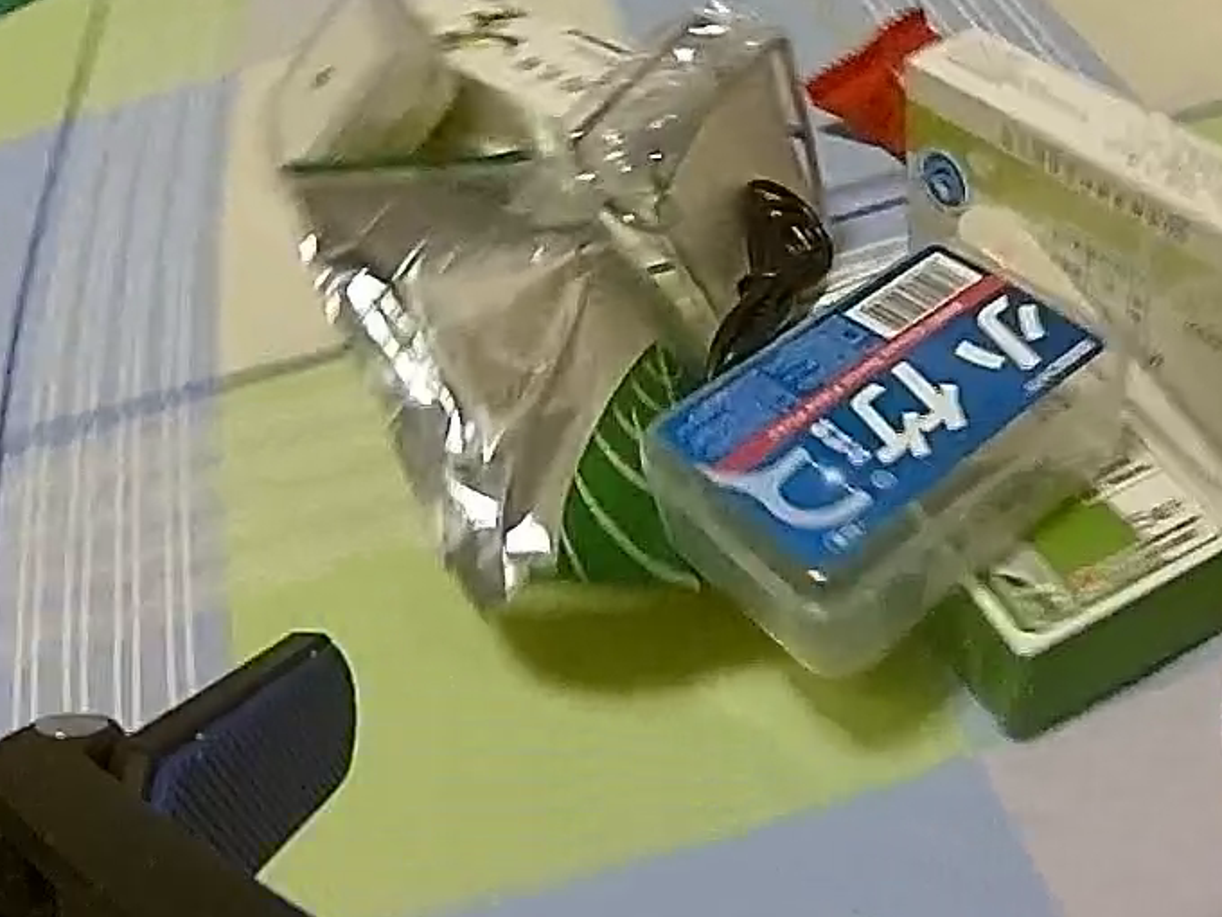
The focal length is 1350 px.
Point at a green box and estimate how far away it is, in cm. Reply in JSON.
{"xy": [1095, 614], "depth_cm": 23.6}
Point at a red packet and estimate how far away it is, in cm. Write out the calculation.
Position in the image: (861, 83)
Edges: (849, 139), (882, 23)
Size in pixels = √((882 - 849)² + (139 - 23)²) = 121 px
True size ≈ 3.6 cm
Depth = focal length · true size / size in pixels = 1350 · 3.6 / 121 = 40.2 cm
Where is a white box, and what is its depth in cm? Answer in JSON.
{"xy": [1149, 254], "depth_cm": 27.1}
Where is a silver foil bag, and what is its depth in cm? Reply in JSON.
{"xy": [502, 290], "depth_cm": 30.2}
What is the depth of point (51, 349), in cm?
35.3
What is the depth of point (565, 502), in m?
0.254
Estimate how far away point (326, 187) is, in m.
0.335
